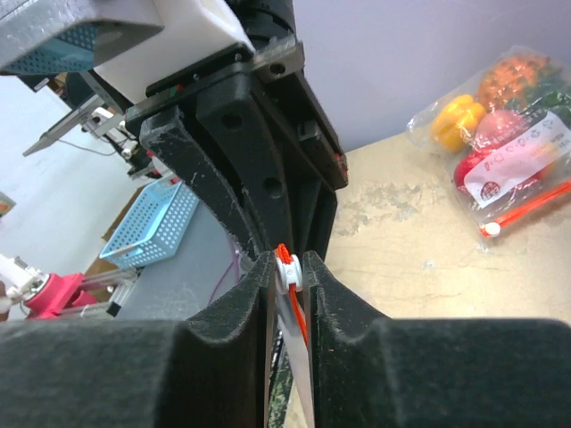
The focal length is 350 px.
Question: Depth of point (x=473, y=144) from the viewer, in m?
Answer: Around 0.470 meters.

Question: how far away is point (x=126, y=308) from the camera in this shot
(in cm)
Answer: Around 82.6 centimeters.

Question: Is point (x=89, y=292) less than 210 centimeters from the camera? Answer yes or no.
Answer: Yes.

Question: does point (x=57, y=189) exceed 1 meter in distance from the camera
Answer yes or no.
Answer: Yes.

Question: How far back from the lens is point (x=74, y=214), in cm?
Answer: Around 270.9 centimeters.

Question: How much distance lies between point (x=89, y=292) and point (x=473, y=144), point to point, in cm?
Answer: Around 105.6 centimeters.

